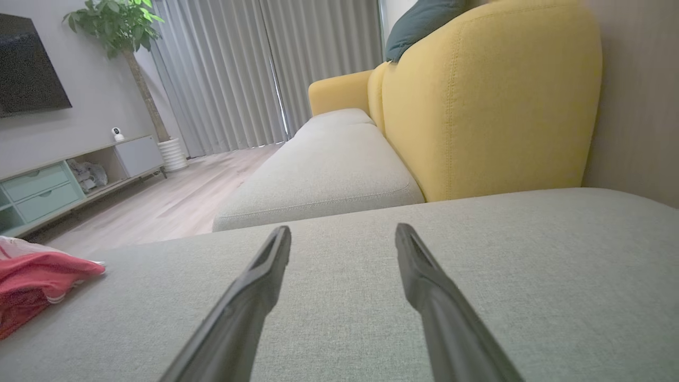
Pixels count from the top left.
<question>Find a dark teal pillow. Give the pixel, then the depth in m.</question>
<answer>(418, 27), 0.94 metres</answer>
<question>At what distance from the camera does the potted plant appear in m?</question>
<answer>2.54</answer>
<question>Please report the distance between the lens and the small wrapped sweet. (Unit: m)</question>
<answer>no small wrapped sweet in view</answer>
